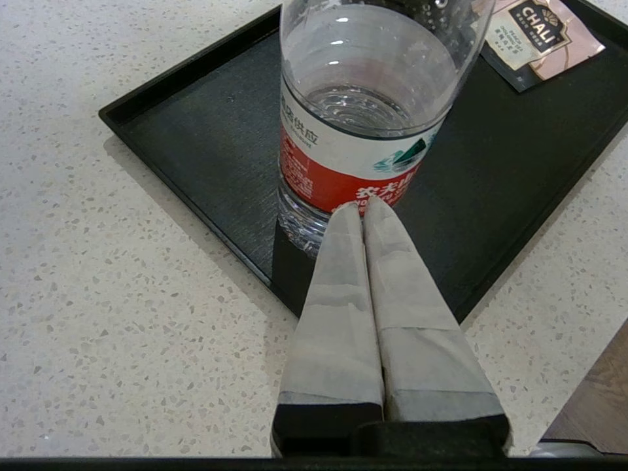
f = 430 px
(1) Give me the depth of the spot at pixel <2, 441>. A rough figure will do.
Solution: 0.20 m.
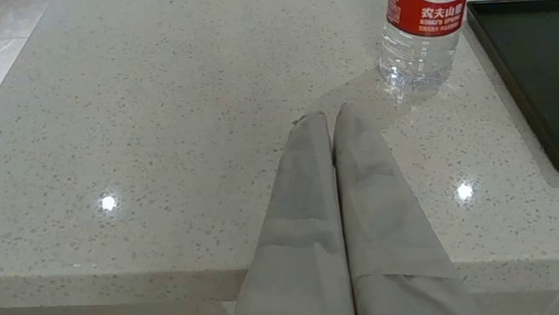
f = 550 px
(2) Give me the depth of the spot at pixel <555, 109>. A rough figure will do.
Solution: 0.46 m.
